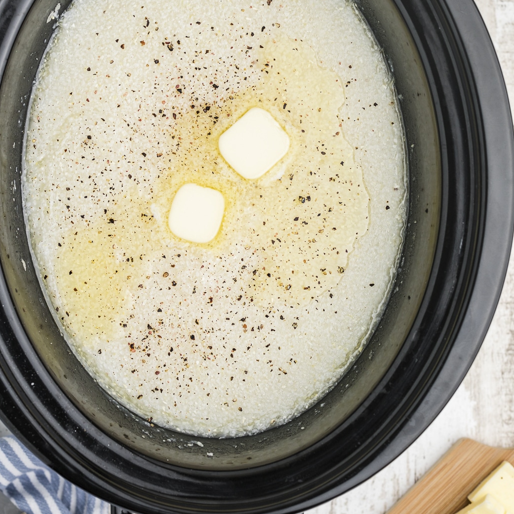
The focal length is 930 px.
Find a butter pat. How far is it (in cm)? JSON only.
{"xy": [254, 143], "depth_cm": 50.8}
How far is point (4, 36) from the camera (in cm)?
47.6
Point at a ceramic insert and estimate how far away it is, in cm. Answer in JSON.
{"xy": [171, 134], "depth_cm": 52.6}
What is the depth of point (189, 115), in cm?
52.6
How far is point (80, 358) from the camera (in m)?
0.533
